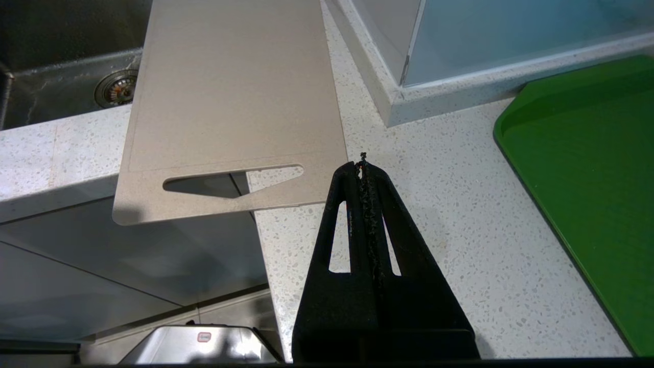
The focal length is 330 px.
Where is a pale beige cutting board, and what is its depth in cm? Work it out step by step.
Pixel: (230, 92)
Edge pixels: (131, 112), (340, 112)
Apparent size = 340 − 131 = 209 px
Physical size ≈ 24.7 cm
Distance = focal length × physical size ÷ apparent size = 330 × 24.7 ÷ 209 = 39.0 cm
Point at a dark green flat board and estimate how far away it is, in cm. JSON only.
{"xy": [592, 184], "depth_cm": 34.5}
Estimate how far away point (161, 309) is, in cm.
94.6
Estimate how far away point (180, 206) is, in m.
0.33
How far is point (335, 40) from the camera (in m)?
0.44
